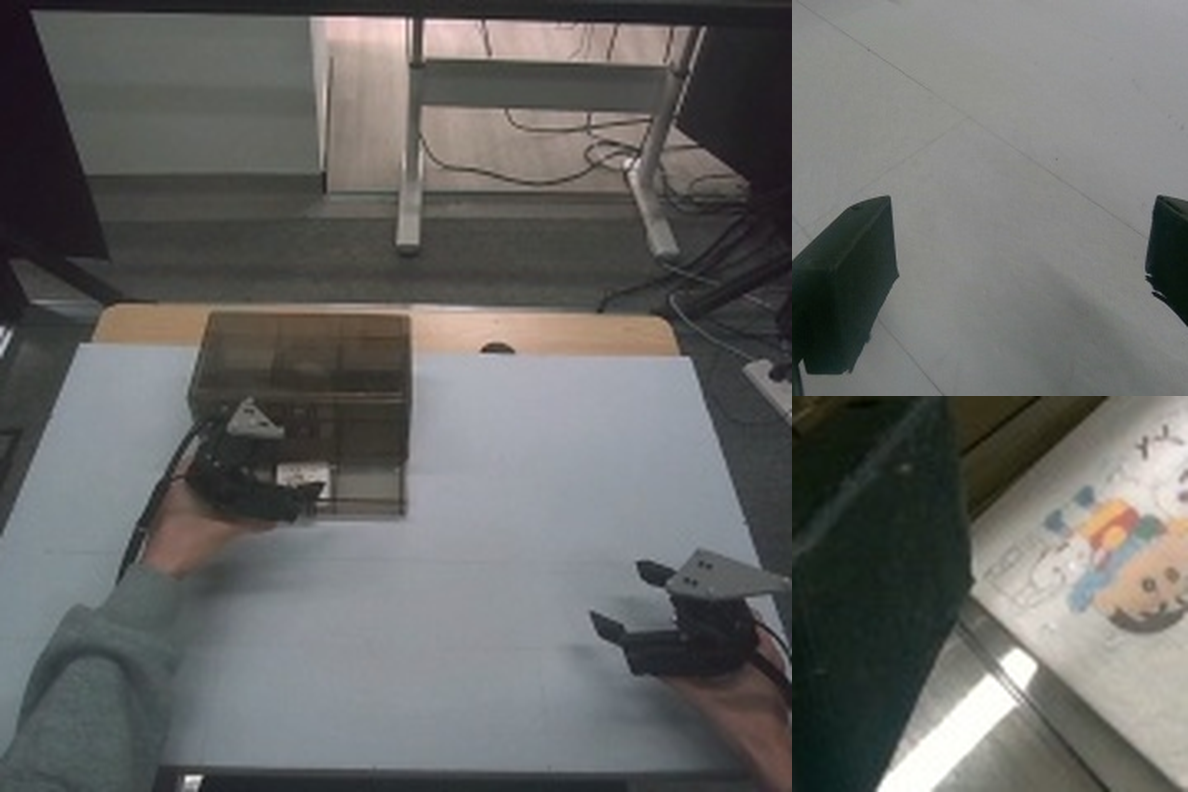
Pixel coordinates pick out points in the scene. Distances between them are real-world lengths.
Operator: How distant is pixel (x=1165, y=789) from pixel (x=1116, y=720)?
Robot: Around 1.3 centimetres.
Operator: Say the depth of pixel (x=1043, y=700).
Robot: Around 14.4 centimetres.
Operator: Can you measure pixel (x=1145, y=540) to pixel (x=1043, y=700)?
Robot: Around 3.0 centimetres.
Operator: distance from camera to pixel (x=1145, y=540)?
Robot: Around 14.6 centimetres.
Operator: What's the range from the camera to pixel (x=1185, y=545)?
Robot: Around 14.4 centimetres.
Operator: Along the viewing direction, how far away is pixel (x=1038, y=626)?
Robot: Around 14.5 centimetres.
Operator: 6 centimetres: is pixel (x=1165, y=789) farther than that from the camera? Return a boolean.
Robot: True
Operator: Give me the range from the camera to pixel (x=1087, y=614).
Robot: Around 14.3 centimetres.
